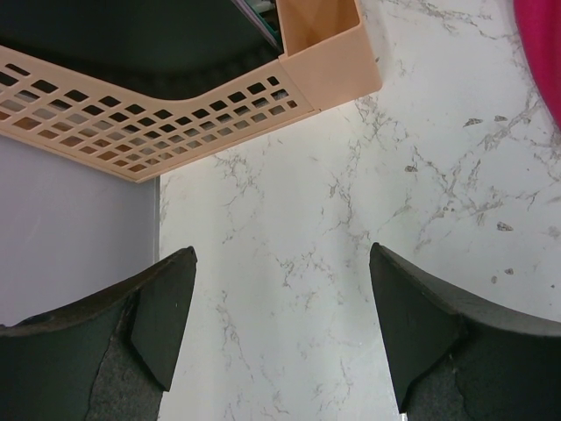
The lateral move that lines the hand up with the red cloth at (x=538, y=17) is 8.1 inches right.
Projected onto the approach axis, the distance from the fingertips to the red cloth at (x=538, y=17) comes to 8.4 inches.
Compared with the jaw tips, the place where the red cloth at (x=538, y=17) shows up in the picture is higher.
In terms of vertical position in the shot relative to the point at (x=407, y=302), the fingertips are further up.
